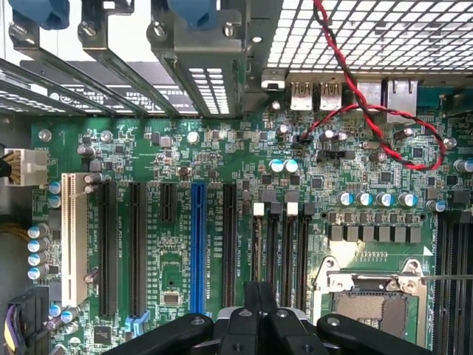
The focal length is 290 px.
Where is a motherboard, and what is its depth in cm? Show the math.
Location: (160, 214)
Edge pixels: (30, 229), (438, 222)
Span in pixels = √((438 - 30)² + (229 - 222)²) = 408 px
Real span ≈ 27.4 cm
Depth = focal length · real span / span in pixels = 290 · 27.4 / 408 = 19.5 cm
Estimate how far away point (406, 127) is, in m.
0.193
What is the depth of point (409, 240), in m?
0.190
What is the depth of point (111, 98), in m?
0.147
